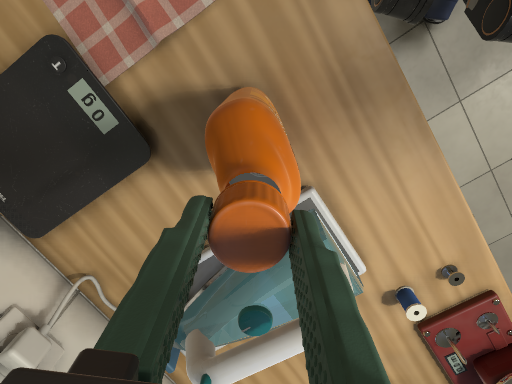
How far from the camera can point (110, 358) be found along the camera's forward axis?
0.223 ft

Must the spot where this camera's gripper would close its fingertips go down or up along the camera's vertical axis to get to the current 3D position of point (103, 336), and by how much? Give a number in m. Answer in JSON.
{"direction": "down", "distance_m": 0.020}

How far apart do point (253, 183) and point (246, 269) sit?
0.134 feet

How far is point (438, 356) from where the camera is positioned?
0.512m

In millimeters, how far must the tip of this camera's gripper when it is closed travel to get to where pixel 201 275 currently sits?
319

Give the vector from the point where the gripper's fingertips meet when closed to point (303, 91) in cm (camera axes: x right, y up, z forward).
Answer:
(5.8, 13.1, 22.2)

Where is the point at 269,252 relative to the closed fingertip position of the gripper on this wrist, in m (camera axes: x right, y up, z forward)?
(0.009, -0.015, -0.015)

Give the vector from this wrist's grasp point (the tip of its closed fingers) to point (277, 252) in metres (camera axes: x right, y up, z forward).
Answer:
(0.013, -0.015, -0.015)

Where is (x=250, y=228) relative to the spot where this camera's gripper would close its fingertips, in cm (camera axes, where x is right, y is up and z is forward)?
(0.0, -0.3, -2.0)

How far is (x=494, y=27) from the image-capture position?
0.767 m

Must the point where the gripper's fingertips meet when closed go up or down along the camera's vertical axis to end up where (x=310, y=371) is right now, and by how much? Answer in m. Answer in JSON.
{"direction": "down", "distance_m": 0.036}

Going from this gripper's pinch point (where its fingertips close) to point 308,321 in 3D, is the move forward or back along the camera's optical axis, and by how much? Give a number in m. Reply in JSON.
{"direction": "back", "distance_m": 0.067}

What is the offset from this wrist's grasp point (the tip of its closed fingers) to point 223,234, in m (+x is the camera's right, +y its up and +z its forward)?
(-0.012, -0.006, -0.019)

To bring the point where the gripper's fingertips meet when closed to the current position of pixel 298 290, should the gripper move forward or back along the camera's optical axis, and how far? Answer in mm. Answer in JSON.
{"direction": "back", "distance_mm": 46}

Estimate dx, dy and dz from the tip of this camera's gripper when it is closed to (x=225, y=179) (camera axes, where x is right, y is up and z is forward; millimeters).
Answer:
(-16, 21, 32)

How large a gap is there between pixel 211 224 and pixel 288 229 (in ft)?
0.113

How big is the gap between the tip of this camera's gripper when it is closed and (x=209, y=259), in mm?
300

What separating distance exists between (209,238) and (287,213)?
38mm

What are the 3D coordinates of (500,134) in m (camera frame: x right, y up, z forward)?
(0.959, 0.226, 1.301)

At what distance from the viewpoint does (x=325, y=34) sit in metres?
0.368
